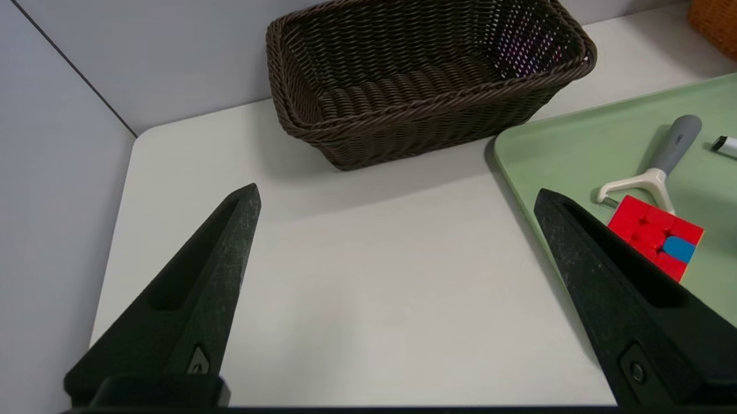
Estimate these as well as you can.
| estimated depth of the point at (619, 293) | 8.2 cm |
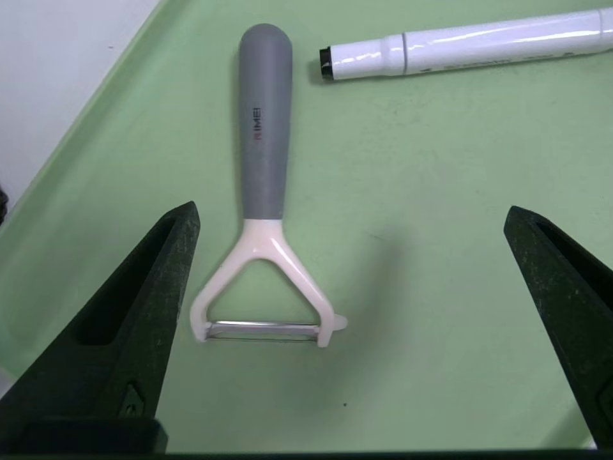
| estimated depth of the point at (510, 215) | 11.8 cm |
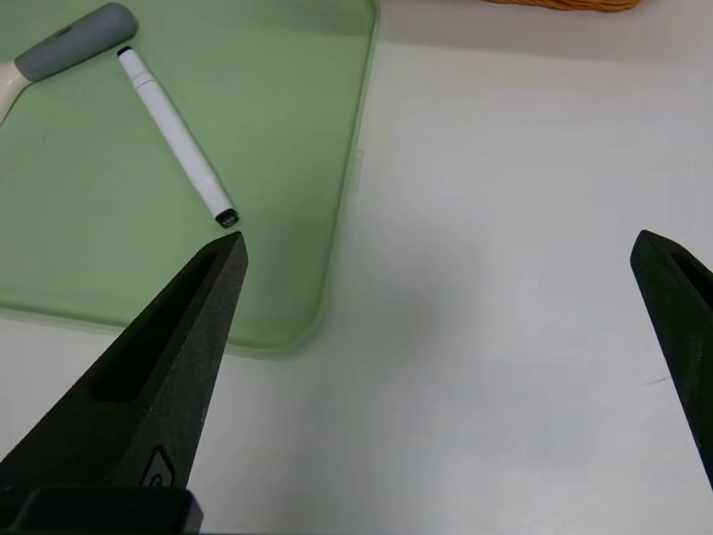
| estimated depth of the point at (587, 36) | 33.7 cm |
